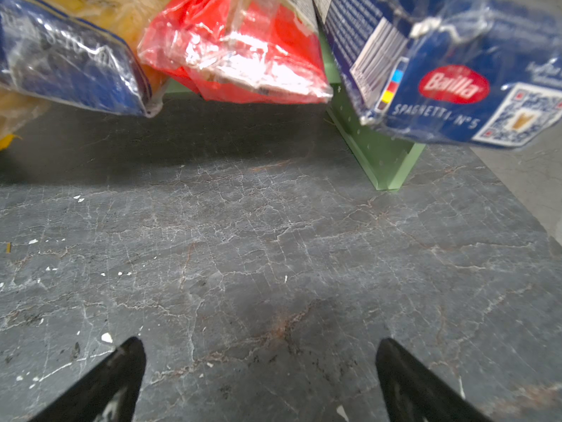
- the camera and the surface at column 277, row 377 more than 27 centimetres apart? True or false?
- false
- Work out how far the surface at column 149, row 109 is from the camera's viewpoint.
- about 10.0 centimetres
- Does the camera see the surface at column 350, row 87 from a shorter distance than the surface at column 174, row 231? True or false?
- true
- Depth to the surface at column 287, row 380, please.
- about 15.3 centimetres
